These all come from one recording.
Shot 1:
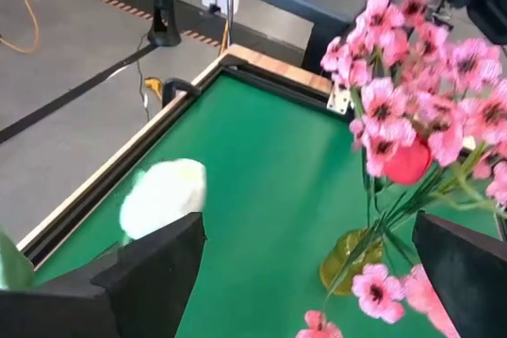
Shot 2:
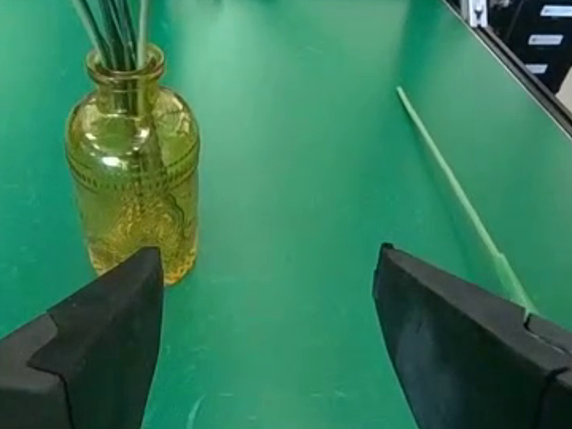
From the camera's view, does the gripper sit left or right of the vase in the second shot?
Right.
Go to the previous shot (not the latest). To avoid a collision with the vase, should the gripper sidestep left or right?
Left.
